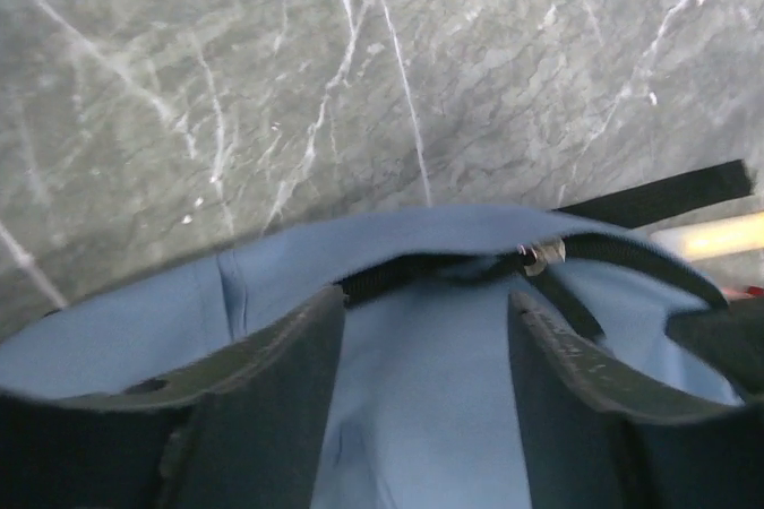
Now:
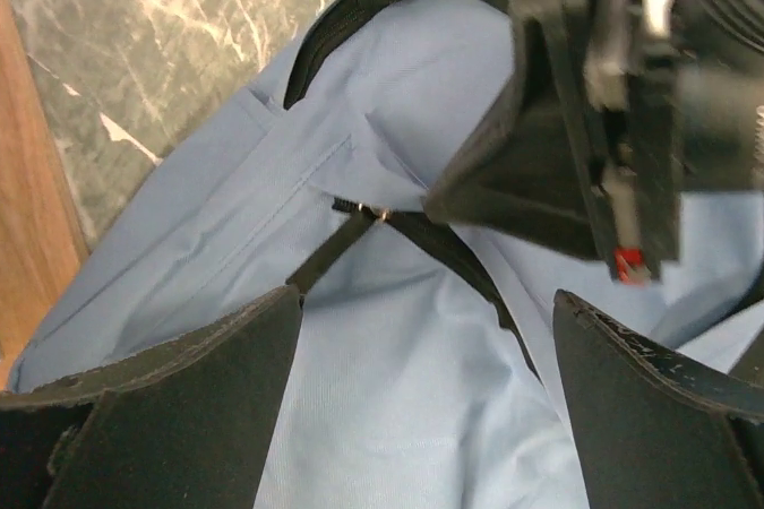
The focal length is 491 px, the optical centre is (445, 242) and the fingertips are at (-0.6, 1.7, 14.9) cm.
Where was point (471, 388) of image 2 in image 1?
out of view
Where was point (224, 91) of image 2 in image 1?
[154, 191]
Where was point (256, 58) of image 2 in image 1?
[212, 161]
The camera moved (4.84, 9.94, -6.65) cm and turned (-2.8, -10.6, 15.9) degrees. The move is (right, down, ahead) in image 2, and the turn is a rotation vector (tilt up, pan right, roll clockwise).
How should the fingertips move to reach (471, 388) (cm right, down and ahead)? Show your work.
Match in image 1: out of view, so can't triangulate
Depth by eye ≈ 25.0 cm
Right of the camera = (x − centre x) × depth / focal length = (471 − 445) × 25.0 / 491 = 1.3 cm
Down from the camera = (y − centre y) × depth / focal length = (388 − 242) × 25.0 / 491 = 7.4 cm
From the fingertips = (right, down, depth) − fingertips = (1.3, 7.4, 25.0) − (-0.6, 1.7, 14.9) = (1.9, 5.7, 10.1) cm
Between the fingers? no
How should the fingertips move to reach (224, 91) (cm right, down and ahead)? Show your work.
Match in image 1: (154, 191)
Lens distortion: small
With the camera's turn undone = (154, 191) rotated by (2.8, 10.6, -15.9) degrees = (259, 236)
Shift in y = 236 − 91 = 145 px
Pixels from centre = 236 − 242 = -6 px
Depth = (focal length × move down − pixels from centre × move ahead) / shift = (491 × 9.94 − (-6) × (-6.65)) / 145 = (4880.54 − 39.9) / 145 = 4840.64 / 145 = 33.4 cm
Right of the camera ≈ -15.2 cm
Down from the camera ≈ -10.5 cm
From the fingertips = (right, down, depth) − fingertips = (-15.2, -10.5, 33.4) − (-0.6, 1.7, 14.9) = (-14.6, -12.2, 18.5) cm
Between the fingers? no
